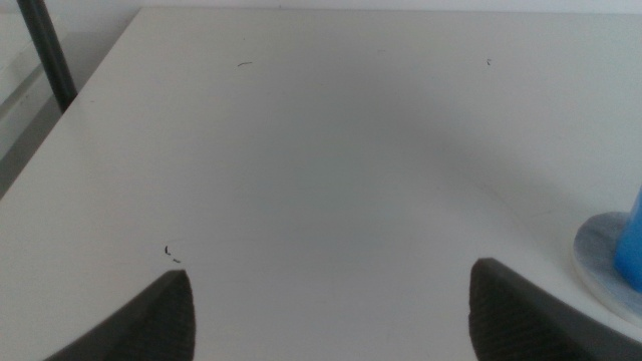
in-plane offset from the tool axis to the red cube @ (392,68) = Not in frame.
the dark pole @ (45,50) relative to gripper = Left by 9 inches, up by 1 inch, forward by 11 inches.
